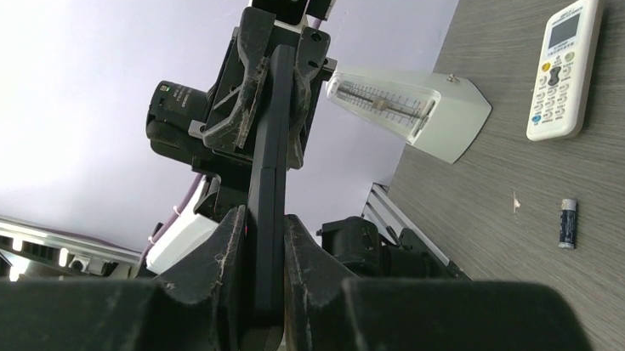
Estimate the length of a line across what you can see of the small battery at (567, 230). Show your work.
Actual size ≈ 4.2 cm
Edges: (566, 248), (569, 199)
Size in the image = √((569 - 566)² + (248 - 199)²) = 49 px
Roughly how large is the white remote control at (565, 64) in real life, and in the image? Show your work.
Actual size ≈ 13.1 cm
Edges: (552, 138), (577, 1)
Size in the image = √((577 - 552)² + (138 - 1)²) = 139 px
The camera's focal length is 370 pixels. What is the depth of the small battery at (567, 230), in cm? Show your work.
Depth = focal length · actual size / size in the image = 370 · 4.2 / 49 = 31.7 cm
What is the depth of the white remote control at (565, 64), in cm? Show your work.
Depth = focal length · actual size / size in the image = 370 · 13.1 / 139 = 34.9 cm
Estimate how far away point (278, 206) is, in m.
0.124
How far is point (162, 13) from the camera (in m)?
0.681
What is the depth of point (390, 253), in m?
0.482
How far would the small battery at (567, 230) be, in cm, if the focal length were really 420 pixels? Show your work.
Depth = focal length · actual size / size in the image = 420 · 4.2 / 49 = 36.0 cm
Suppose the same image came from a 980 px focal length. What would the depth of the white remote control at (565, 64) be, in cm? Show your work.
Depth = focal length · actual size / size in the image = 980 · 13.1 / 139 = 92.4 cm
